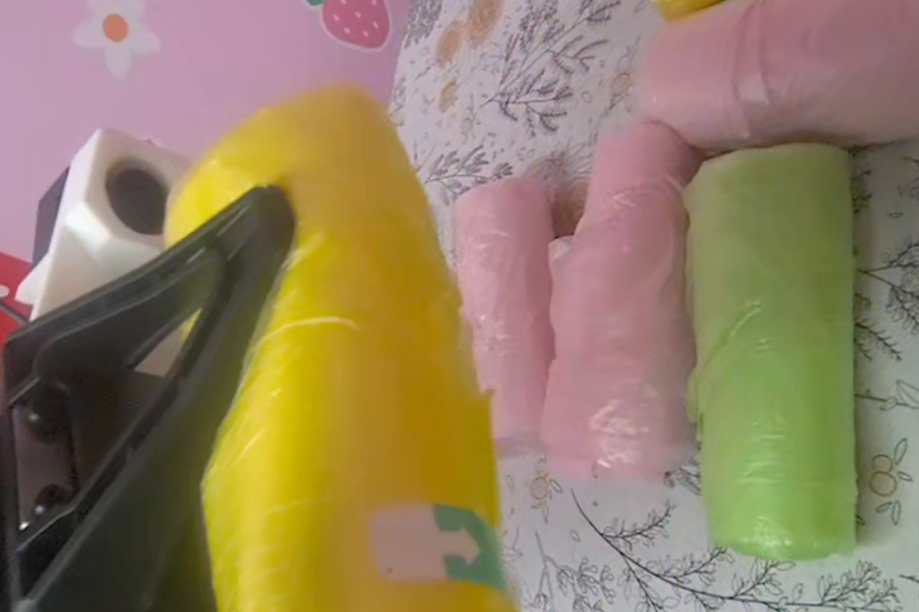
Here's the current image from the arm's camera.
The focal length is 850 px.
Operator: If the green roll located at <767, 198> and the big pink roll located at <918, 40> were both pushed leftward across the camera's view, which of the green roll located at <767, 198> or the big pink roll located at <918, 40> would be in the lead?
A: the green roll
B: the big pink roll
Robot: A
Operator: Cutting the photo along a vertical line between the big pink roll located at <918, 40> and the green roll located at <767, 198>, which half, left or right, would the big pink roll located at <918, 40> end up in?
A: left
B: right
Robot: B
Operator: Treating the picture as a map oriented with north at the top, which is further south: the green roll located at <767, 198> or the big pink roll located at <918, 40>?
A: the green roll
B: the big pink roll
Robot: A
